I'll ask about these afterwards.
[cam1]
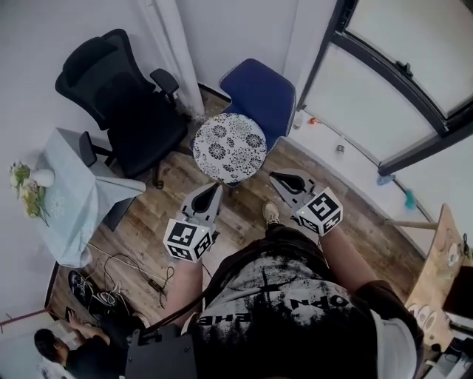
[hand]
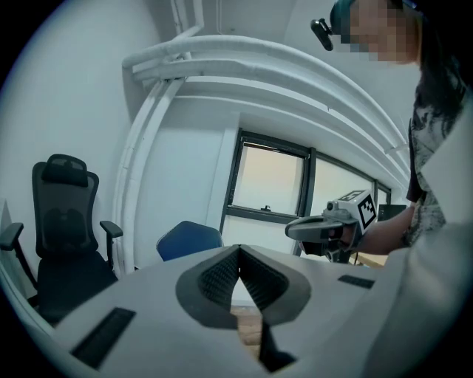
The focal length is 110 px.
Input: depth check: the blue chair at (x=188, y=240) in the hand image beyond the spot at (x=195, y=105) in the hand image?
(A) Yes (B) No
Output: (B)
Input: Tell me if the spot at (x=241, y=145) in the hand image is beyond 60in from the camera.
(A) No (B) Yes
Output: (A)
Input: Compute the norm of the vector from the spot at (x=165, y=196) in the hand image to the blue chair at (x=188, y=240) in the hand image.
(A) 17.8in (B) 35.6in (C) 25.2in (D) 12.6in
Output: (A)
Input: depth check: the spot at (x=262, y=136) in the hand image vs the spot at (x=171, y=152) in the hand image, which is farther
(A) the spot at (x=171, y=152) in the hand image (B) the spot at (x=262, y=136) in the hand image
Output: (B)
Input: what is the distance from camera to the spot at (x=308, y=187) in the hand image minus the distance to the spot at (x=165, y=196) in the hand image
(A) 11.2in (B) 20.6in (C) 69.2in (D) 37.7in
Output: (A)
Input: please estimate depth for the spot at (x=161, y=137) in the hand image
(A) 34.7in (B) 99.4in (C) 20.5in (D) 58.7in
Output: (A)
